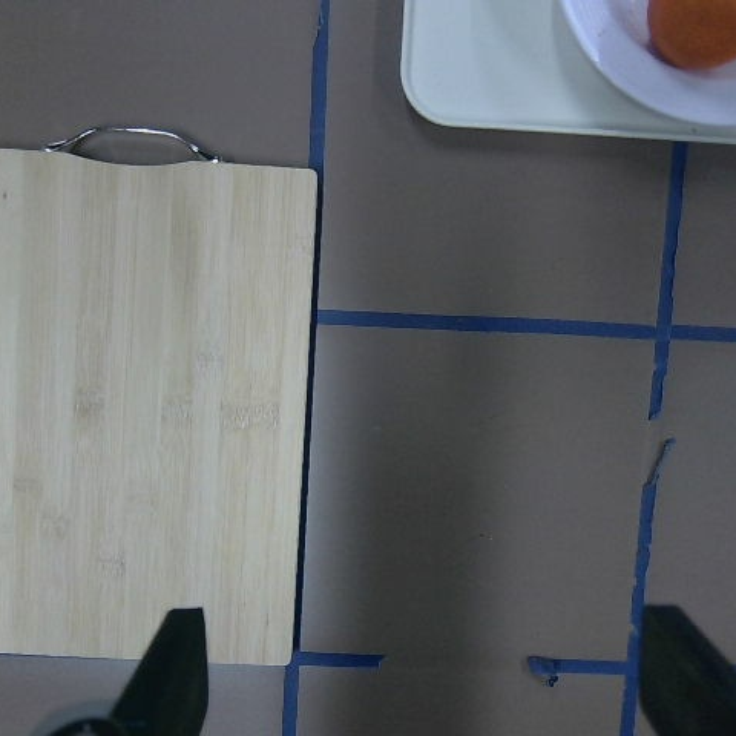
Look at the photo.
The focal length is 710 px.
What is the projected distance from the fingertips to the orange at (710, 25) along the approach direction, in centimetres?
28.4
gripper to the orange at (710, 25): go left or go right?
right
